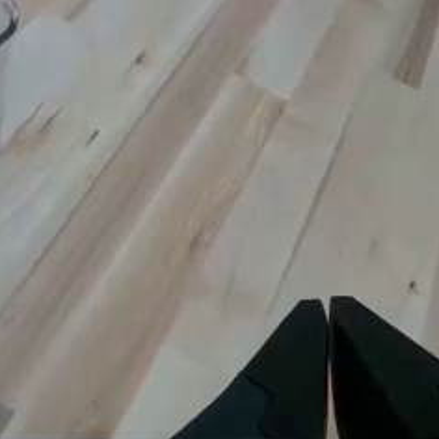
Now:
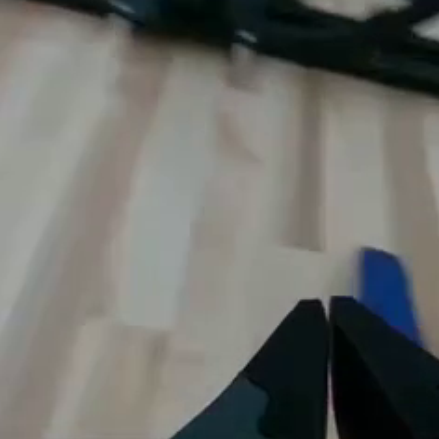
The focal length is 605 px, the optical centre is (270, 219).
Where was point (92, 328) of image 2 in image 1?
[232, 82]
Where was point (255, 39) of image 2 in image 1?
out of view
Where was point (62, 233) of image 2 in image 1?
[221, 14]
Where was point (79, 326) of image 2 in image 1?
[223, 77]
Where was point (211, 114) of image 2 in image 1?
out of view
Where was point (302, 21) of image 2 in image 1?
out of view
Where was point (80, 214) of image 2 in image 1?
[237, 6]
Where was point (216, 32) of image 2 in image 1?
out of view
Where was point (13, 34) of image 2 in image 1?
out of view
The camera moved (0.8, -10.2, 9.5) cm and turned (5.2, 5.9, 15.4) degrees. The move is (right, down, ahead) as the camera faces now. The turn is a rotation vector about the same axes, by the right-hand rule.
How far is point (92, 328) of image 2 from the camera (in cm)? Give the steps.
Same point in image 1: (232, 82)
Lens distortion: small
Corrected for the turn = (232, 82) rotated by (-5.2, -5.9, -15.4) degrees = (143, 160)
Shift in y = 160 − 328 = -168 px
Pixels from centre = 160 − 219 = -59 px
Depth = (focal length × move down − pixels from centre × move ahead) ÷ shift = (605 × (-10.2) − (-59) × 9.5) ÷ (-168) = (-6171 − (-560.5)) ÷ (-168) = -5610.5 ÷ (-168) = 33.4 cm
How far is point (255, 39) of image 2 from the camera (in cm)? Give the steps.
Same point in image 1: out of view, so can't triangulate
Depth by eye ≈ 53.9 cm
